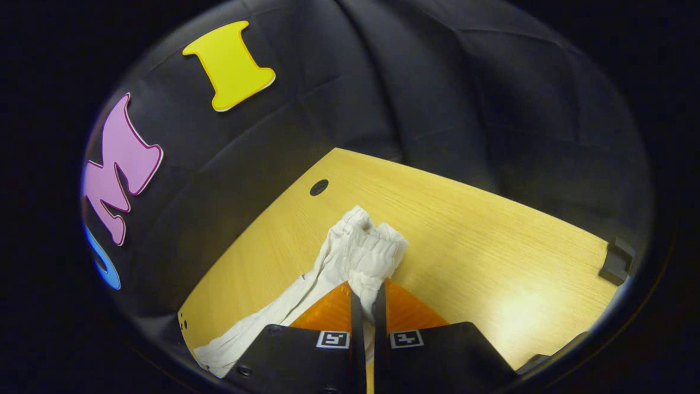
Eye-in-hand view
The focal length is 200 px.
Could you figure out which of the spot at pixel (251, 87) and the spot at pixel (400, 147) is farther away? I think the spot at pixel (400, 147).
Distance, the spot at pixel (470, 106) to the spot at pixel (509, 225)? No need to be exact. Somewhere around 392 mm.
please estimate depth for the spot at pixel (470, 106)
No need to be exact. That's 355 mm.
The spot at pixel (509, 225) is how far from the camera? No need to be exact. The spot at pixel (509, 225) sits about 132 mm away.
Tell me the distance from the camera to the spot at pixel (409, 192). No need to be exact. 243 mm, roughly.
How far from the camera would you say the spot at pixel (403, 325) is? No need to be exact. The spot at pixel (403, 325) sits about 71 mm away.
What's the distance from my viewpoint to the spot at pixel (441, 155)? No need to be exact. The camera is 493 mm from the spot at pixel (441, 155).
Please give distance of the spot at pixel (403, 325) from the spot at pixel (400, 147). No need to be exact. Looks like 569 mm.
